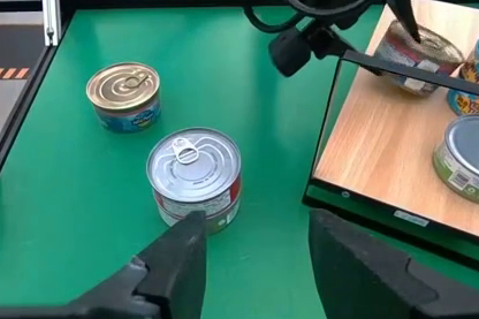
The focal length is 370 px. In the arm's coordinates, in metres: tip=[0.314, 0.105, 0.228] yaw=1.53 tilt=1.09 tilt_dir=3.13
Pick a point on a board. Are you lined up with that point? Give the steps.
Board: at (386, 141)
Spot straight below the gripper: below the picture
Gap right in the picture ≈ 0.149 m
Gap up in the picture ≈ 0.208 m
Picture right, in the arm's axes = (cos(yaw), sin(yaw)) = (cos(1.53), sin(1.53)) = (0.041, 0.999)
Picture up, in the arm's axes = (-sin(yaw), cos(yaw)) = (-0.999, 0.041)
Move = gap right · picture right + gap up · picture up = 0.149 · (0.041, 0.999) + 0.208 · (-0.999, 0.041) = (-0.202, 0.157) m
New position = tip + move = (0.314, 0.105) + (-0.202, 0.157) = (0.112, 0.262) m
Distance to move = √((-0.202)² + 0.157²) = 0.256 m
Lined up (within 0.02 m)? 0.256 ≥ 0.02, so no
